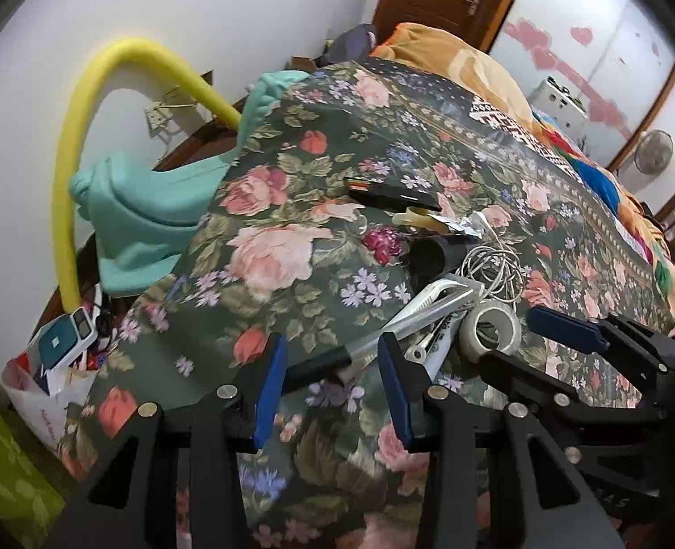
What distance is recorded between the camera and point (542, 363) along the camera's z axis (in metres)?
0.148

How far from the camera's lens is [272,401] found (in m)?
0.085

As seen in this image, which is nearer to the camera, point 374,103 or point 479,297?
point 479,297

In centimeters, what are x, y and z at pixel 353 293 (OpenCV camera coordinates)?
(0.9, 1.1, 15.4)

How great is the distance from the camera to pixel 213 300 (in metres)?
0.130

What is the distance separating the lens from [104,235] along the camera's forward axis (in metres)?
0.411

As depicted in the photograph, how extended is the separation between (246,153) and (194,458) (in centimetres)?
23.6

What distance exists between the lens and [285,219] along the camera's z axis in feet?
0.571

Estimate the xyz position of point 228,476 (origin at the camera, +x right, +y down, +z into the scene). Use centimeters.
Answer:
(-2.5, 4.7, 4.7)

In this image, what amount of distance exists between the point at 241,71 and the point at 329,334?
117.5 cm

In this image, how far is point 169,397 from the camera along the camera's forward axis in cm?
11.0

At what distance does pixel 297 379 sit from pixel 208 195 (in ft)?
1.704

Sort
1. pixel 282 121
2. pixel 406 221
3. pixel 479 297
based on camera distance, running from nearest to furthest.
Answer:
pixel 479 297, pixel 406 221, pixel 282 121

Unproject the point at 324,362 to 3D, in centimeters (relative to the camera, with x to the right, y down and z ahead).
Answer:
(-0.6, 4.3, 12.8)

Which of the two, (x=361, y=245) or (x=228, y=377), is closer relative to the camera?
(x=228, y=377)

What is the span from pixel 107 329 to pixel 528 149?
0.936 metres

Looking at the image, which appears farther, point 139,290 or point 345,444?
point 139,290

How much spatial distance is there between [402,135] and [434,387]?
0.287 m

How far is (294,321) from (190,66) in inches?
32.76

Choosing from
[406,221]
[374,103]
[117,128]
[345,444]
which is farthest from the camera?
[117,128]

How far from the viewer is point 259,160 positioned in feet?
0.718

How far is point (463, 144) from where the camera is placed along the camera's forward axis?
317 millimetres

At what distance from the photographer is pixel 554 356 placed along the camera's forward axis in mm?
195
